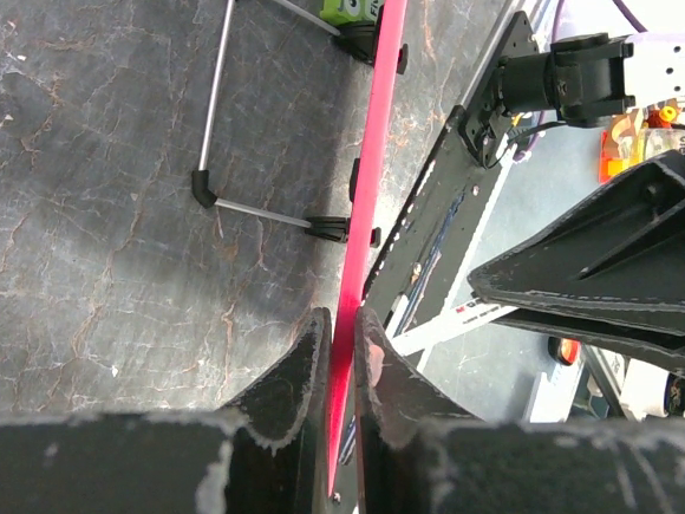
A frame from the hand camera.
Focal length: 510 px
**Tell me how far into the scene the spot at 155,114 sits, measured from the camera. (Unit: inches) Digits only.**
12.2

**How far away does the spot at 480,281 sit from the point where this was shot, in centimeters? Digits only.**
19.6

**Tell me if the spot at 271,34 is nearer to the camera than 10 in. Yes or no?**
no

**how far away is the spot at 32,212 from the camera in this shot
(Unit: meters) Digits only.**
0.269

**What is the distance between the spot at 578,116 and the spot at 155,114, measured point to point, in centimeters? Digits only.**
41.4

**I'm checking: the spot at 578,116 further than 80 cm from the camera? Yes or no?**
no

